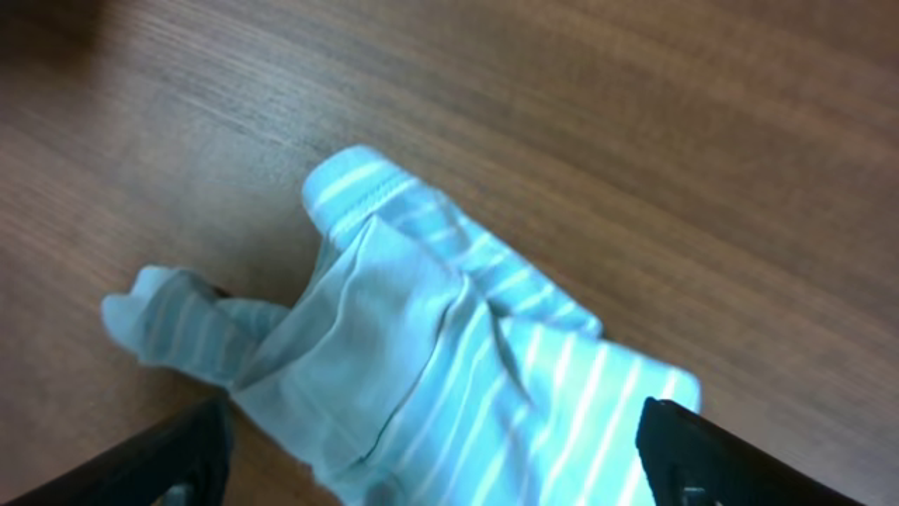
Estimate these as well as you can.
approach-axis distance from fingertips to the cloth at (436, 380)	3.4 centimeters
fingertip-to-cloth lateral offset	0.3 centimeters left
